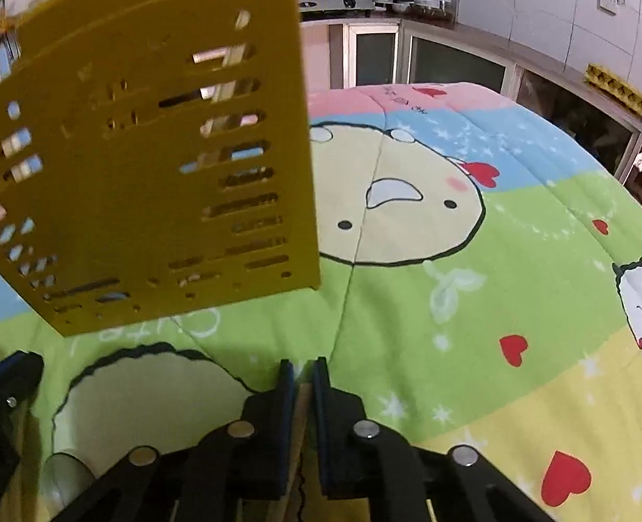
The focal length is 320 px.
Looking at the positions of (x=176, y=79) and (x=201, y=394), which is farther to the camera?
(x=201, y=394)

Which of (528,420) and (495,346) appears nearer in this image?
(528,420)

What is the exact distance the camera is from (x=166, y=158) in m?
0.089

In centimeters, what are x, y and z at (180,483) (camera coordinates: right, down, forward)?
(-3.2, 5.2, 5.7)

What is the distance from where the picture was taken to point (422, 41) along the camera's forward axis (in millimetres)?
1087

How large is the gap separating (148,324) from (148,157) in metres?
0.088

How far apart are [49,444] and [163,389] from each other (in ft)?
0.234

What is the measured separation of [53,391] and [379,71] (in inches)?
59.05

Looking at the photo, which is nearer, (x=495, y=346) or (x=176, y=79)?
(x=176, y=79)

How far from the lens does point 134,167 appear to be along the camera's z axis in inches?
3.42

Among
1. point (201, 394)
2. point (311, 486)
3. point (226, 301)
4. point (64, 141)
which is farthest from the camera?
point (226, 301)

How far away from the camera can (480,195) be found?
7.31 inches

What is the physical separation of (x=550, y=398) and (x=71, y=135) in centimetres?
20.3

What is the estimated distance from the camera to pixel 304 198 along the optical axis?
116mm

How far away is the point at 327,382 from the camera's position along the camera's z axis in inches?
4.07

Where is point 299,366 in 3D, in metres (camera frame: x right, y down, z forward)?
(-0.008, 0.043, 0.125)

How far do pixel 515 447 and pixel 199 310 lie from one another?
0.502ft

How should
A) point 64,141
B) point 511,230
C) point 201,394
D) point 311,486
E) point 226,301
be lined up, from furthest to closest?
point 511,230, point 226,301, point 201,394, point 311,486, point 64,141

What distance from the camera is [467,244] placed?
6.27 inches

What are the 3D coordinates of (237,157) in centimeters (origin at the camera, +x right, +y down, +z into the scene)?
(-2.6, -3.4, 9.7)

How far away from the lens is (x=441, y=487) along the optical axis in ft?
0.198

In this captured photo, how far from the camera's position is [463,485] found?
53 mm

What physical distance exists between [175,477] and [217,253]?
8.6cm
